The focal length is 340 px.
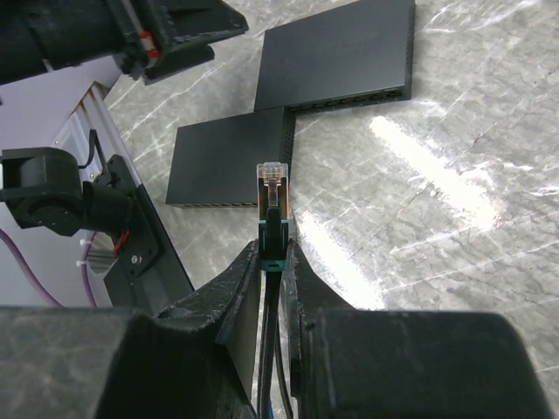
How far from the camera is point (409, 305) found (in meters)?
0.272

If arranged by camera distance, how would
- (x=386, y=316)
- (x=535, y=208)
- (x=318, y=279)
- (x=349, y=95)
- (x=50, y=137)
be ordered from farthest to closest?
(x=50, y=137) > (x=349, y=95) > (x=535, y=208) > (x=318, y=279) > (x=386, y=316)

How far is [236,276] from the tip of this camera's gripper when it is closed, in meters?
0.049

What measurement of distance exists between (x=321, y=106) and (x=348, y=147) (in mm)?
53

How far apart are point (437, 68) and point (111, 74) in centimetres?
57.5

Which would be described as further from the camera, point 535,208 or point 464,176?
point 464,176

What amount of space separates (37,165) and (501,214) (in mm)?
445

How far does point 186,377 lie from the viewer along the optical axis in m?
0.053

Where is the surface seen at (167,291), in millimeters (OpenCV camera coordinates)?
(-143, 101, 413)

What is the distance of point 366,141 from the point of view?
1.054 feet

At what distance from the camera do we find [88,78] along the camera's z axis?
0.616m

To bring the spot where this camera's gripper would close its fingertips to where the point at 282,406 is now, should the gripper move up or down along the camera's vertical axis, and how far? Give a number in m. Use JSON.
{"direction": "down", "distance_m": 0.160}

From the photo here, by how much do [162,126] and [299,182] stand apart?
25.3 cm

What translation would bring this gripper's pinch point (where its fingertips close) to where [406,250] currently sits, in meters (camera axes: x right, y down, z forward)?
(0.105, 0.017, 0.133)

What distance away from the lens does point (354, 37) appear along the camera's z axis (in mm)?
321

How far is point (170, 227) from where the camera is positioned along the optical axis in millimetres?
438

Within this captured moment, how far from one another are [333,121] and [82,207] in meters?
0.299

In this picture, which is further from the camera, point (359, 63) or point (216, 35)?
point (359, 63)

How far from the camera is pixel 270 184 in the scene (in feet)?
0.445

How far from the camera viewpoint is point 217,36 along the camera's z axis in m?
0.286

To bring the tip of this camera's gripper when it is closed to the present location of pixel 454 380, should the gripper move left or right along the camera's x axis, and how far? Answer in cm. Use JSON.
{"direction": "right", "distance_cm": 2.0}

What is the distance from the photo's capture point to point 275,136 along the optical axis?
347 mm

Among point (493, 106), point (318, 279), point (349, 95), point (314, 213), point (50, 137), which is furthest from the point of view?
point (50, 137)

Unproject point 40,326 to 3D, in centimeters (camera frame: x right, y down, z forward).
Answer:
(-2.4, 1.2, 3.3)

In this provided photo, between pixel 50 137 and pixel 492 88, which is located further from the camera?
pixel 50 137

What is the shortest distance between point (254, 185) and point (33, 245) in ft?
1.681

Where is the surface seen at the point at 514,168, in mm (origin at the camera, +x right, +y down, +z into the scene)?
(171, -29, 254)
